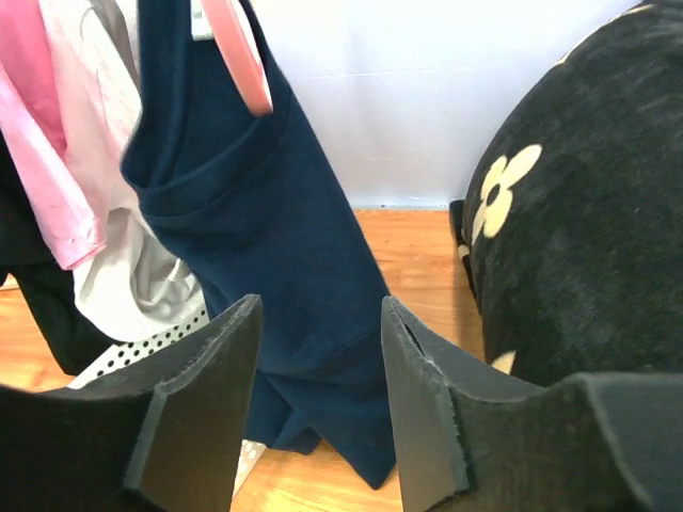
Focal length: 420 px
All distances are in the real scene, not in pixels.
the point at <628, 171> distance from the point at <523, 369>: 14.5 cm.
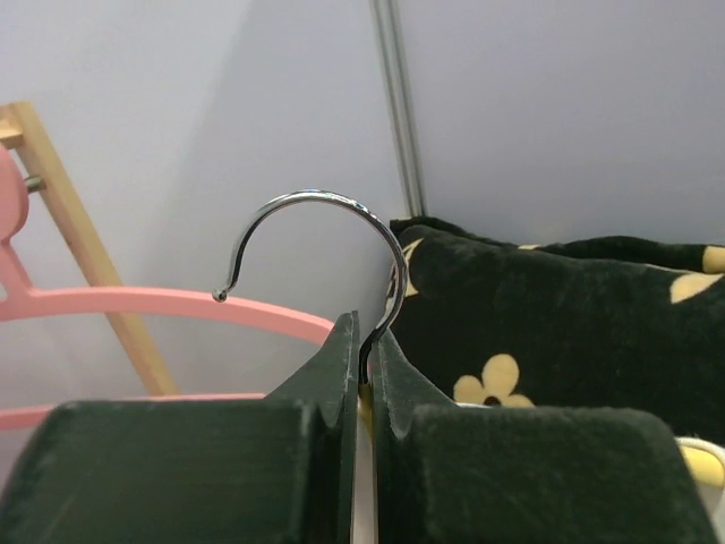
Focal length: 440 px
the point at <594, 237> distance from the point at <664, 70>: 22.3 cm.
